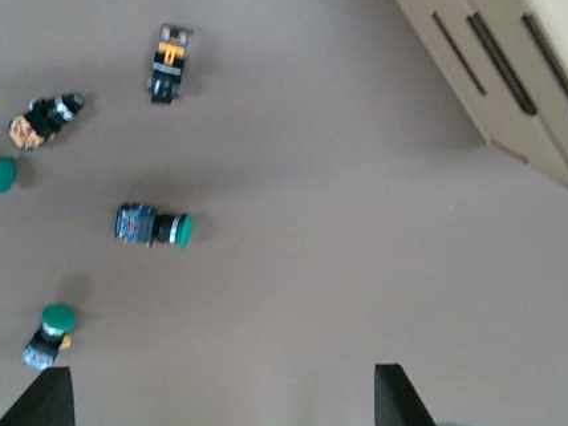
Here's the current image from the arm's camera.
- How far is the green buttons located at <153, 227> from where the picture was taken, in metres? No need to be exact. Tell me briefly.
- Its depth is about 0.55 m.
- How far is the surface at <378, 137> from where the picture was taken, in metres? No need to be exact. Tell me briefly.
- Its depth is about 0.55 m.
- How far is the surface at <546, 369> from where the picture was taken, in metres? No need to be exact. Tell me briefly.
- Its depth is about 0.68 m.
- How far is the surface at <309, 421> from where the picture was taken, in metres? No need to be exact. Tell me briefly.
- Its depth is about 0.69 m.
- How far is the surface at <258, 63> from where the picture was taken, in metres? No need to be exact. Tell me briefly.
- Its depth is about 0.52 m.
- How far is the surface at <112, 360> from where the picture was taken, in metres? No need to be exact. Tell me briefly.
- Its depth is about 0.64 m.
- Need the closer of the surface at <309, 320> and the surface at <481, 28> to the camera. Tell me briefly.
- Should be the surface at <481, 28>.
